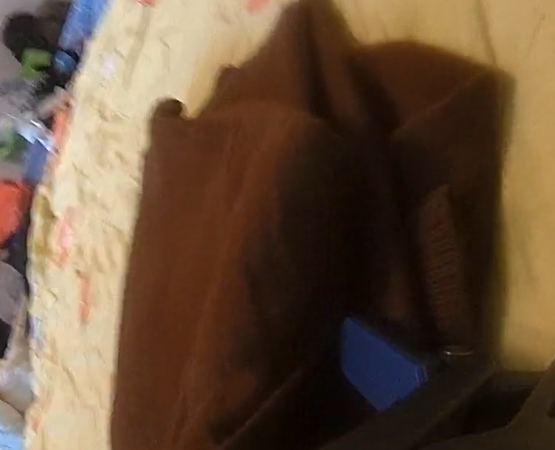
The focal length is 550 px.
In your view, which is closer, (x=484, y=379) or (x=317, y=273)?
(x=484, y=379)

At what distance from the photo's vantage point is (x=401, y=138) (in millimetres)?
149

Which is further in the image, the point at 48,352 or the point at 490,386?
the point at 48,352

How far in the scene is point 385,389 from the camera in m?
0.107

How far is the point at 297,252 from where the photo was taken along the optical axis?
0.463ft

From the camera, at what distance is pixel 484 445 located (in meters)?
0.068

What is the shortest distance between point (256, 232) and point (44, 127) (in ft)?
3.065

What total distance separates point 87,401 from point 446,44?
18.16 inches

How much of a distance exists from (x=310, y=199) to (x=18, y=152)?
2541 millimetres

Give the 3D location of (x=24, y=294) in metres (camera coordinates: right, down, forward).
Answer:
(-0.514, 0.150, 1.040)

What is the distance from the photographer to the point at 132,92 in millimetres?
514

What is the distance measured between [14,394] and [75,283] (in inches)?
15.18

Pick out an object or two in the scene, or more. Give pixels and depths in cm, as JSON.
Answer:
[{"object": "garment", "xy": [277, 208], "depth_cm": 14.2}]

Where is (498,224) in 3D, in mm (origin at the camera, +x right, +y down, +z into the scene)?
(59, 1, 139)

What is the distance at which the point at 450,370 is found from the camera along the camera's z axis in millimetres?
91

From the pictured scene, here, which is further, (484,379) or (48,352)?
(48,352)

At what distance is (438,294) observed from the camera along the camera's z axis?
5.10 inches

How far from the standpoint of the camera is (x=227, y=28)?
1.084 feet
